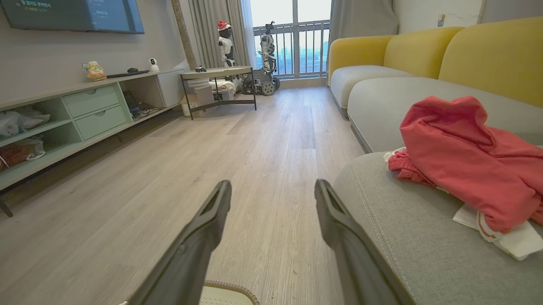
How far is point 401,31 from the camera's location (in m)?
2.76

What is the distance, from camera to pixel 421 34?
173.4cm

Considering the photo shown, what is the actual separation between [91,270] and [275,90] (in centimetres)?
326.2

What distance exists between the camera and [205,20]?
134.92 inches

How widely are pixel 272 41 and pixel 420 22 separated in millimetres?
1911

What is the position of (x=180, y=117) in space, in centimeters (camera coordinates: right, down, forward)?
(-107.5, -41.9, 249.6)

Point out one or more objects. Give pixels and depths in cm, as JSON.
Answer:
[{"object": "seat", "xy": [403, 229], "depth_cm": 29.9}, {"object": "clothing", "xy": [466, 159], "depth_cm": 27.6}, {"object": "small dark-framed table", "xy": [224, 72], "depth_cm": 216.4}, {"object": "pale green cabinet", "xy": [91, 110], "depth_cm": 140.5}]

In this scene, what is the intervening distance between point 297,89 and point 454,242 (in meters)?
3.46

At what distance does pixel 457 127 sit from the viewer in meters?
0.29

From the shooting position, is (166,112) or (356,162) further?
(166,112)

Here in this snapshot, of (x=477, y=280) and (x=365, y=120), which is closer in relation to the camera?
(x=477, y=280)

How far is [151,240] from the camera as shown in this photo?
0.80 meters

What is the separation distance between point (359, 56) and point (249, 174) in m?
2.31

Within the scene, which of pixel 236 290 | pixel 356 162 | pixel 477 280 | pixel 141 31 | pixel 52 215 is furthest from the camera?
pixel 141 31

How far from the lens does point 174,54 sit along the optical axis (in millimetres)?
2846

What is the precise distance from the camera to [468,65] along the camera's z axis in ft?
3.92

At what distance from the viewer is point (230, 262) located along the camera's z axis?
2.244ft

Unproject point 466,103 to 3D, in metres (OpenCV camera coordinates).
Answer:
(0.262, -0.066, 0.277)
